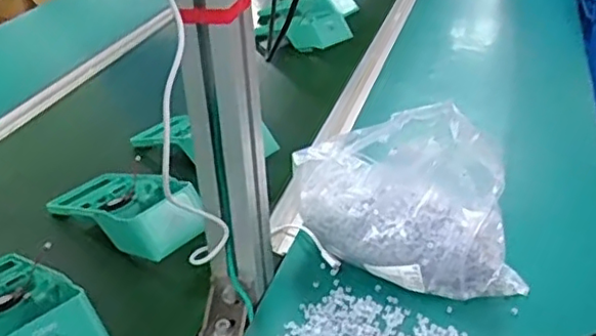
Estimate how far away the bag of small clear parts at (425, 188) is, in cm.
54.9
